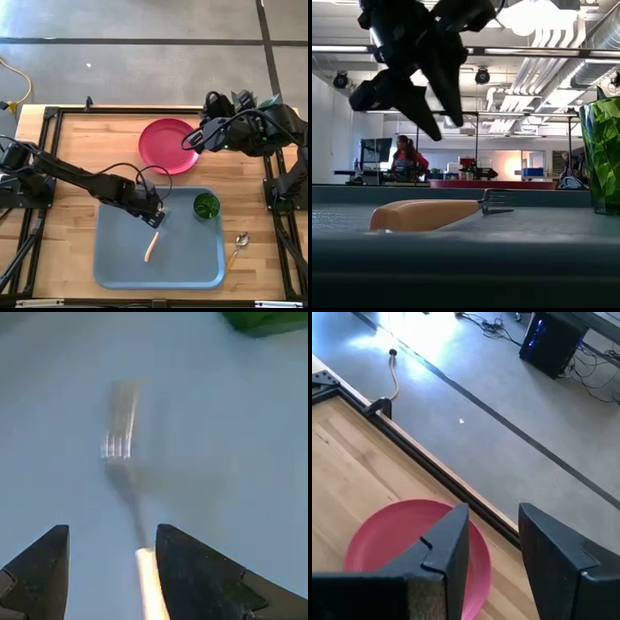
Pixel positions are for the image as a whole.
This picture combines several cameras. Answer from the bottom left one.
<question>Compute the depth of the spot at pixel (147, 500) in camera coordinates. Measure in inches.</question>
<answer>8.3 in.</answer>
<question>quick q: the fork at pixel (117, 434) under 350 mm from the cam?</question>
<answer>Yep.</answer>
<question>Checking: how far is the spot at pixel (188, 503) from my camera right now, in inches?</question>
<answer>8.9 in.</answer>
